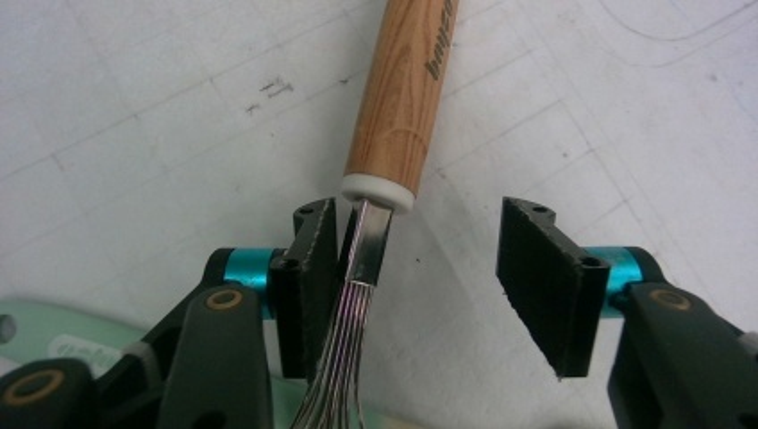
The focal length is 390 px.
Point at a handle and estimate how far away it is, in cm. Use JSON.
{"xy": [403, 86], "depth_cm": 10.3}
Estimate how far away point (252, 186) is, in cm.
11.3
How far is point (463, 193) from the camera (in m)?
0.120
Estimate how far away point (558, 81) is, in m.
0.129
